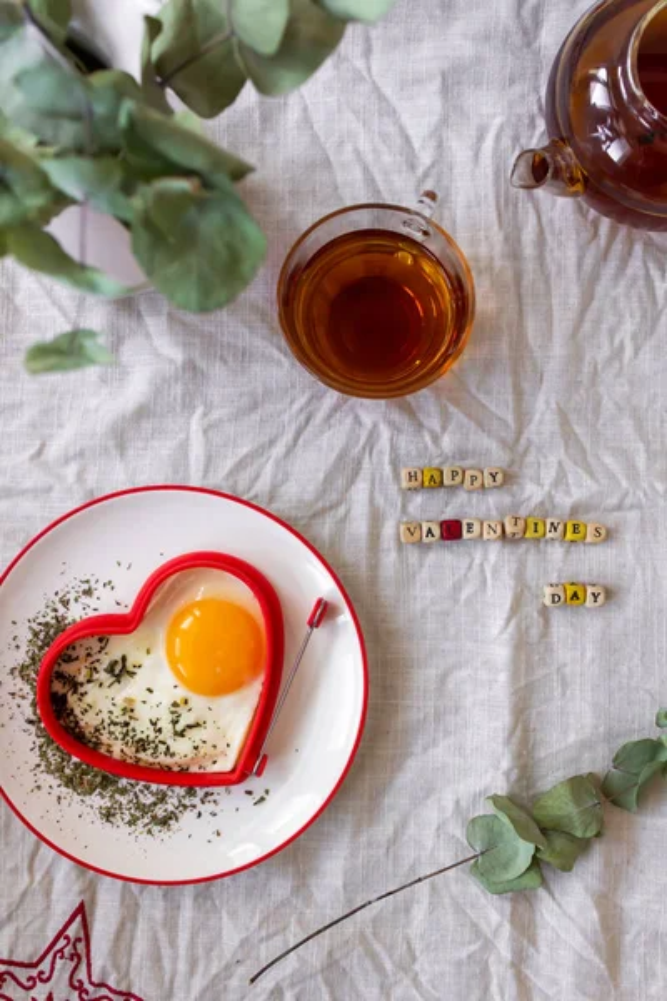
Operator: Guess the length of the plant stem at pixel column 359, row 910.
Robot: 12.8 cm
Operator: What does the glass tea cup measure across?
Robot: 9.4 cm
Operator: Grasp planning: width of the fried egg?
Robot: 10.4 cm
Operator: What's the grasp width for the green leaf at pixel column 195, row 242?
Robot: 5.0 cm
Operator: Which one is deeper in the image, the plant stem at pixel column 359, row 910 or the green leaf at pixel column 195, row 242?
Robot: The plant stem
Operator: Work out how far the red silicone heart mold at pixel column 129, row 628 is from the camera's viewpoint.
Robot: 69.7 cm
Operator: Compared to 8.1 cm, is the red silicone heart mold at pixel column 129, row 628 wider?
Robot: Yes
